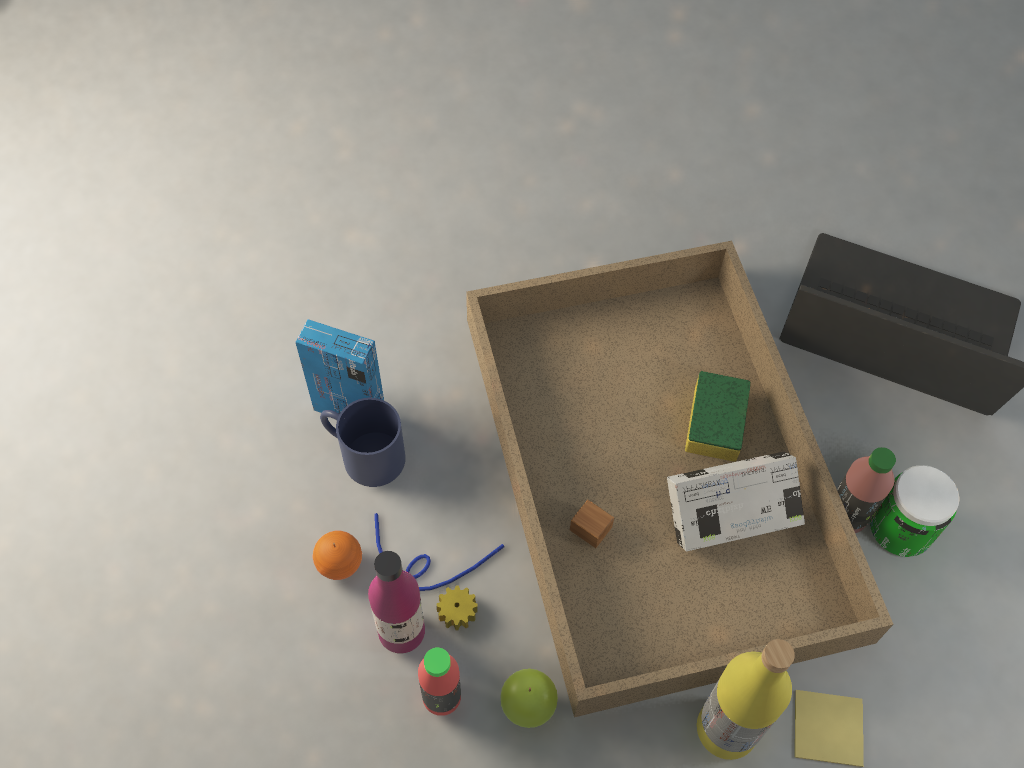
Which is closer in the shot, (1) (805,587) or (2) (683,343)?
(1) (805,587)

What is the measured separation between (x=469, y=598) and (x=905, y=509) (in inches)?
22.05

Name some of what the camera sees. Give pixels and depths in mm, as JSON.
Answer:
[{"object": "bottle", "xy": [439, 682], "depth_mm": 1340}, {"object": "tile", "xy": [829, 728], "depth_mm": 1436}]

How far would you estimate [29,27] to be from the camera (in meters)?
2.024

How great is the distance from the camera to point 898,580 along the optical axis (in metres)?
1.539

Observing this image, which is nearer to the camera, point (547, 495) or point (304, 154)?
point (547, 495)

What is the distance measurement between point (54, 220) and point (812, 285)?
116.7cm

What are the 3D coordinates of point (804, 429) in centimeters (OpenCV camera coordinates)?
(39.1, 6.1, 156.5)

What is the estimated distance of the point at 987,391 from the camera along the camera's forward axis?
1.588 meters

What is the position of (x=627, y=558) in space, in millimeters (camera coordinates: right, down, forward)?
(152, 230, 1545)

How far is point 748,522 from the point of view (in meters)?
1.529

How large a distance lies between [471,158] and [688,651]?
862mm

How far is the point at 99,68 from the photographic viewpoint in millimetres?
1978

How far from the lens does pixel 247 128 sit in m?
1.916

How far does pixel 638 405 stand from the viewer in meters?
1.662

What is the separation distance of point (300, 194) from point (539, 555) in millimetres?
738

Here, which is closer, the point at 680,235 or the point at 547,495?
the point at 547,495

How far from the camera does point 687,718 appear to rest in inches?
56.85
